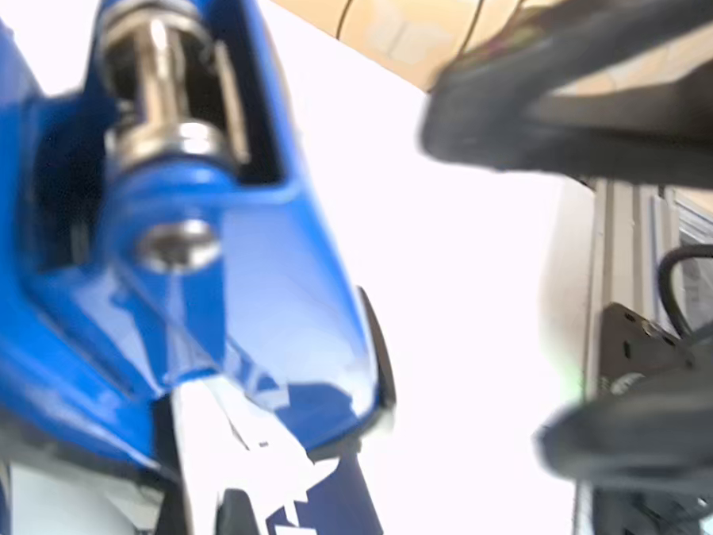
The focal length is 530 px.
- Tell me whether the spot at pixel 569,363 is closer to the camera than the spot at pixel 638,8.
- nope
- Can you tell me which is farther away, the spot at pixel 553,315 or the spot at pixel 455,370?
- the spot at pixel 553,315
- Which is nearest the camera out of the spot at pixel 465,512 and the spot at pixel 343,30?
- the spot at pixel 465,512
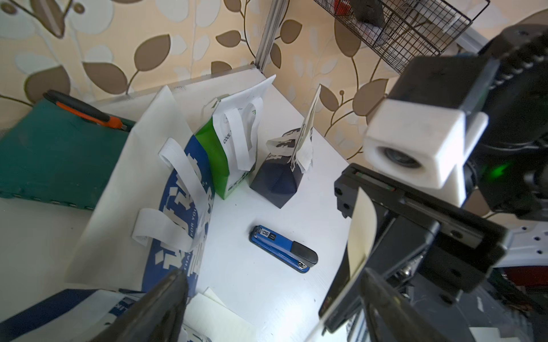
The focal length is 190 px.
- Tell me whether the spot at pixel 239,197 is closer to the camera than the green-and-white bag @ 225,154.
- nope
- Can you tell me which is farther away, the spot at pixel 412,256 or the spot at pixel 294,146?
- the spot at pixel 294,146
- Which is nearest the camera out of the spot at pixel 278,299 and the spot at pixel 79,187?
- the spot at pixel 79,187
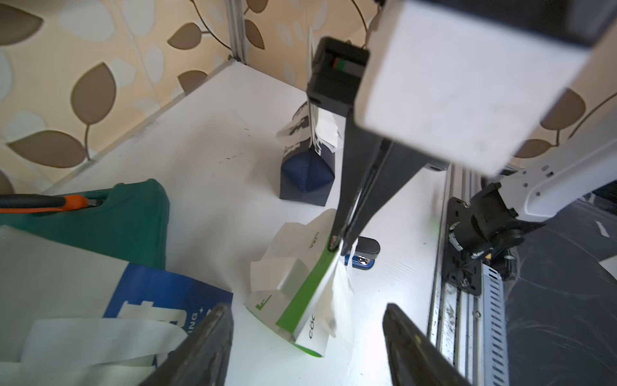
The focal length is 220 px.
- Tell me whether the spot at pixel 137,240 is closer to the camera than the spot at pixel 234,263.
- yep
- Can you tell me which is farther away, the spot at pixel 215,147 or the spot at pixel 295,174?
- the spot at pixel 215,147
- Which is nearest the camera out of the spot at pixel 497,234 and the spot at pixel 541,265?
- the spot at pixel 497,234
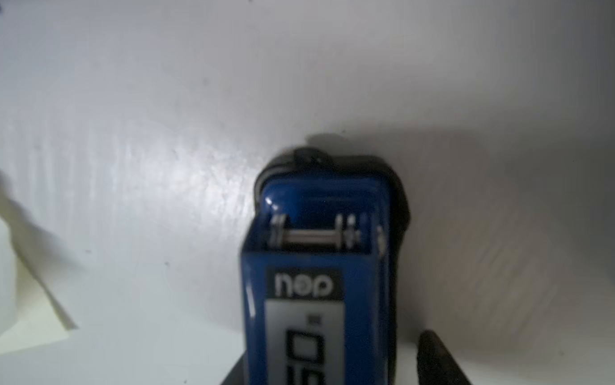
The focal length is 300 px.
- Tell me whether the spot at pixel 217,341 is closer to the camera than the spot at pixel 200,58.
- nope
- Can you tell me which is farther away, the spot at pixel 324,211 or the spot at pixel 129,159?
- the spot at pixel 129,159
